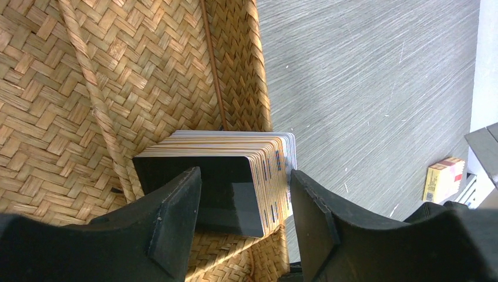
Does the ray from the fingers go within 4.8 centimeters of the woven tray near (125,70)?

nope

